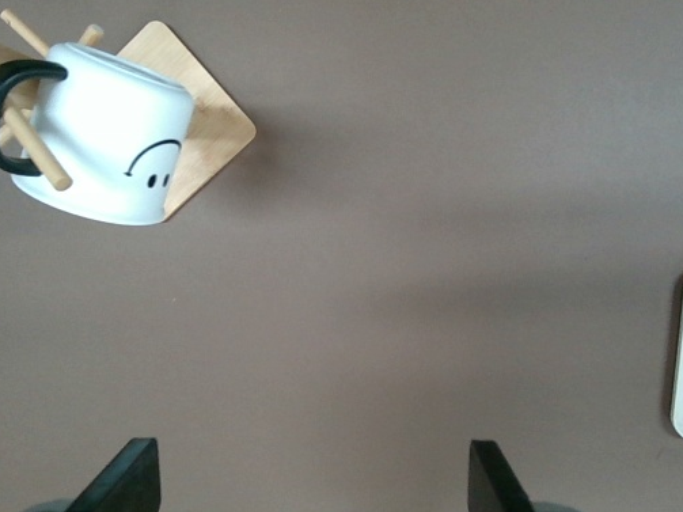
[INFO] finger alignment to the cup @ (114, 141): left by 12 centimetres / up by 12 centimetres
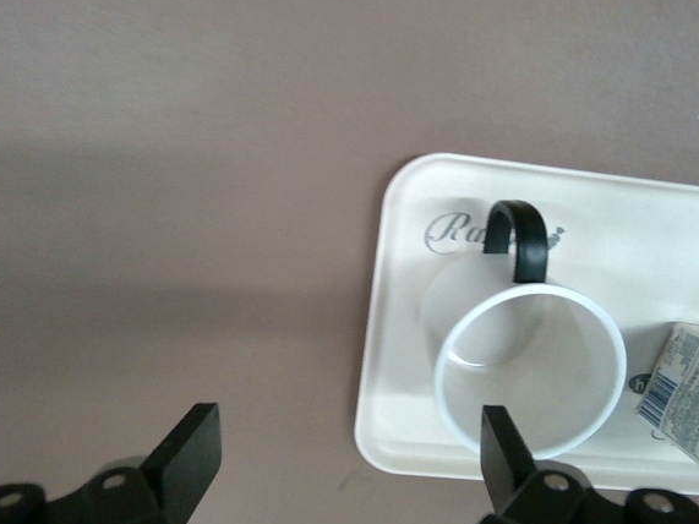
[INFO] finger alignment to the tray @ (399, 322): right by 2 centimetres / up by 1 centimetre
